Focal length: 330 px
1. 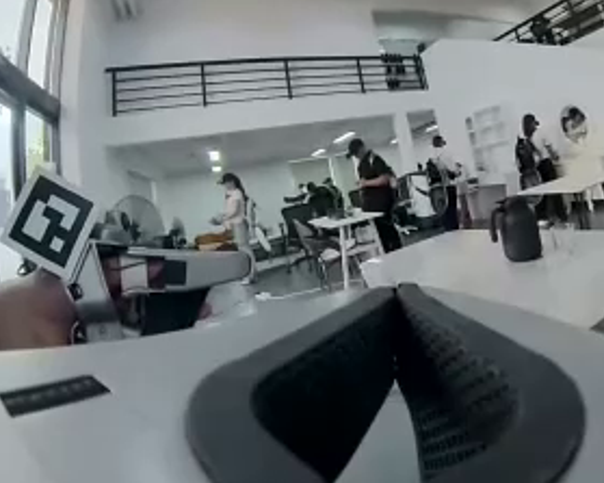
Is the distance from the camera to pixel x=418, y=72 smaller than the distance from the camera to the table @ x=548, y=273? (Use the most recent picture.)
no
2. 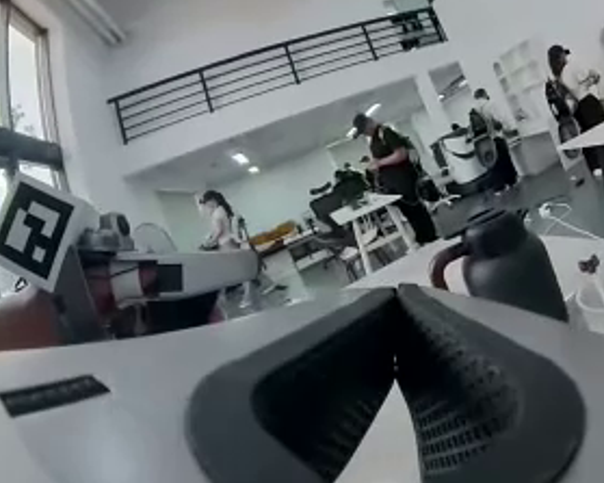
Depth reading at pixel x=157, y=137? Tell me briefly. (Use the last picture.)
4.96 meters or so.
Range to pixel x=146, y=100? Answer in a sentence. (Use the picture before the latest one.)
It's roughly 5.12 meters from the lens.
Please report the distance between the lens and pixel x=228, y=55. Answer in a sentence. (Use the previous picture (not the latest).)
That's 5.25 meters.
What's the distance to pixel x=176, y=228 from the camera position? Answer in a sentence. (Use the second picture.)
I'd estimate 6.65 meters.
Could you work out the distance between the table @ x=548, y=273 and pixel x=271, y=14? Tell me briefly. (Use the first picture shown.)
Looks like 6.36 meters.
